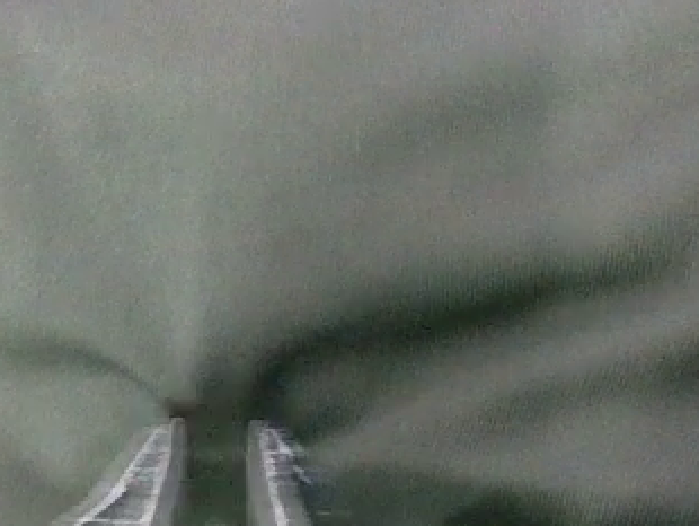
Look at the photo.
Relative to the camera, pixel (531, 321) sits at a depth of 5.1 in.
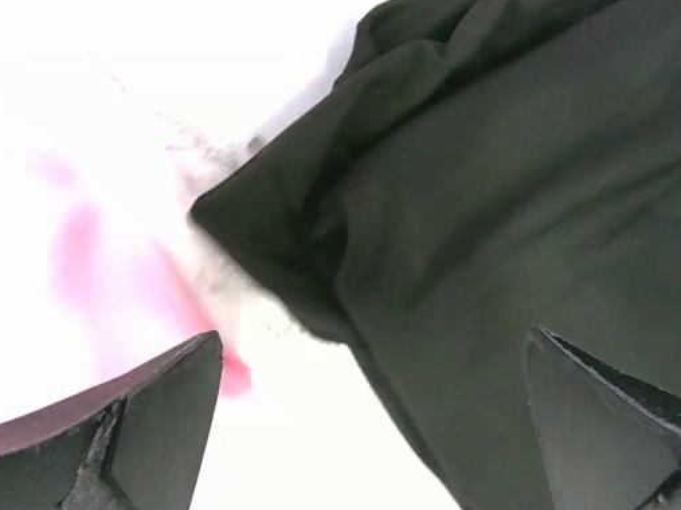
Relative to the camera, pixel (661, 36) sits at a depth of 8.2 in.
